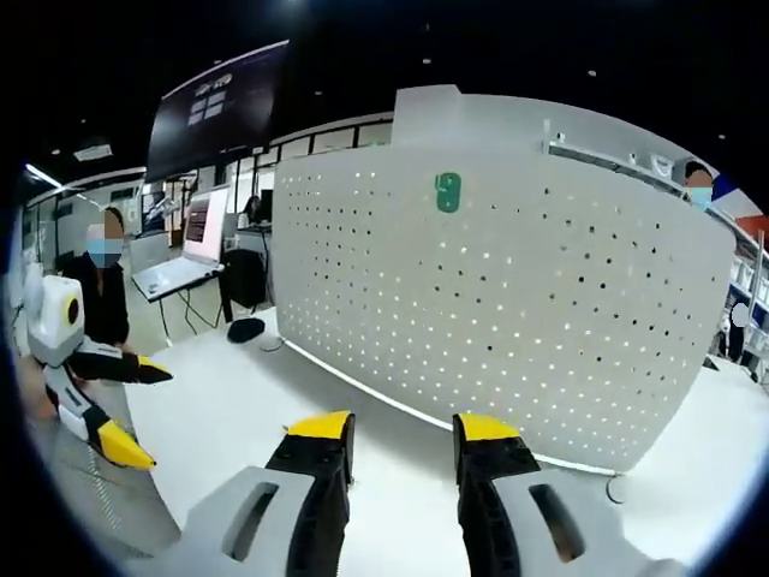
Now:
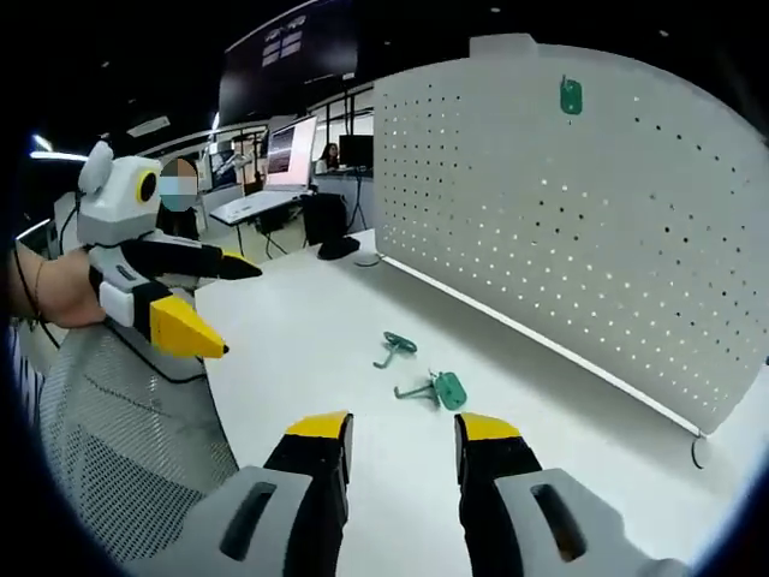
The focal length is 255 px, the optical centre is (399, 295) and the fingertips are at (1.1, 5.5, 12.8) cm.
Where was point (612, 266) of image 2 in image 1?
[510, 348]
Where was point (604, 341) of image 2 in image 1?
[513, 411]
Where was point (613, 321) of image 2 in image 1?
[519, 393]
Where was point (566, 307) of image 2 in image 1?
[469, 385]
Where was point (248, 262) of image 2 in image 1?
[160, 368]
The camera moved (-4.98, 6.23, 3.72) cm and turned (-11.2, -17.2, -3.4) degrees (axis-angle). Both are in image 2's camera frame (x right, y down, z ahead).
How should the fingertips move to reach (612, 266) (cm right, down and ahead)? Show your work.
Match in image 1: (510, 348)
Lens distortion: too large to triangulate
Estimated depth ≈ 20.6 cm
Right of the camera ≈ 23.3 cm
Down from the camera ≈ -3.3 cm
Offset = (right, down, depth) − fingertips = (23.3, -3.3, 20.6) − (1.1, 5.5, 12.8) = (22.2, -8.8, 7.8) cm
Between the fingers? no
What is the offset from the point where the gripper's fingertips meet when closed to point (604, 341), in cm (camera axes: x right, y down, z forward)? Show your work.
Match in image 1: (513, 411)
Lens distortion: too large to triangulate
Estimated depth ≈ 23.4 cm
Right of the camera ≈ 25.2 cm
Down from the camera ≈ 5.7 cm
Offset = (right, down, depth) − fingertips = (25.2, 5.7, 23.4) − (1.1, 5.5, 12.8) = (24.1, 0.2, 10.6) cm
Between the fingers? no
